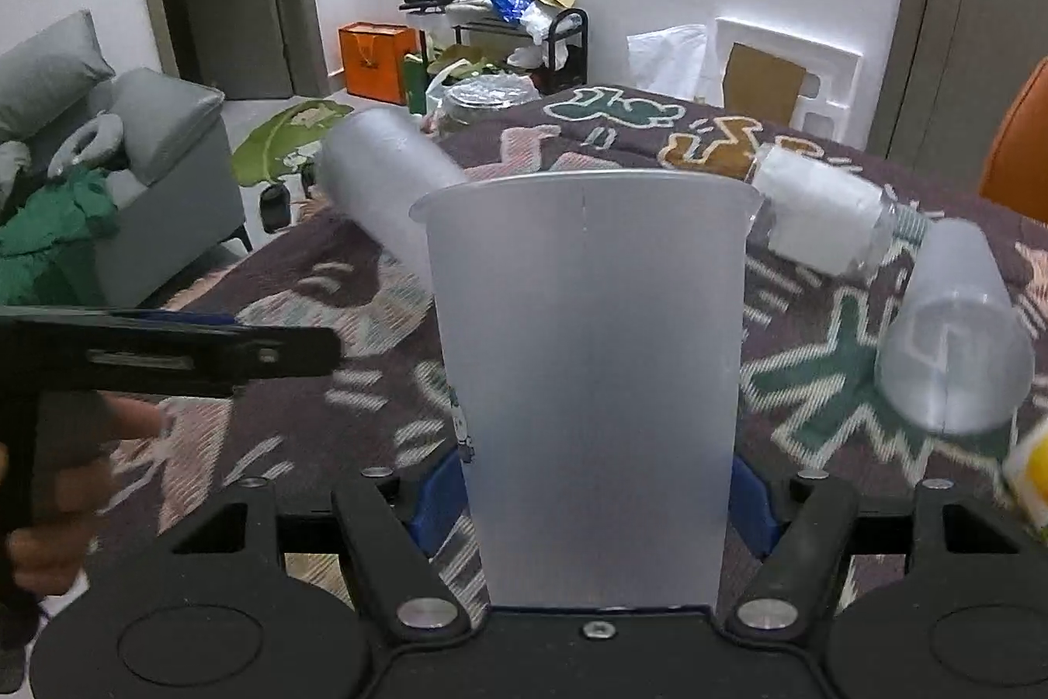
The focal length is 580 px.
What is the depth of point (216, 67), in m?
2.485
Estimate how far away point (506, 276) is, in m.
0.100
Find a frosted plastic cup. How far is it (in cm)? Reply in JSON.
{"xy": [588, 297], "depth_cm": 9.8}
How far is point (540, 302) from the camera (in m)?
0.099
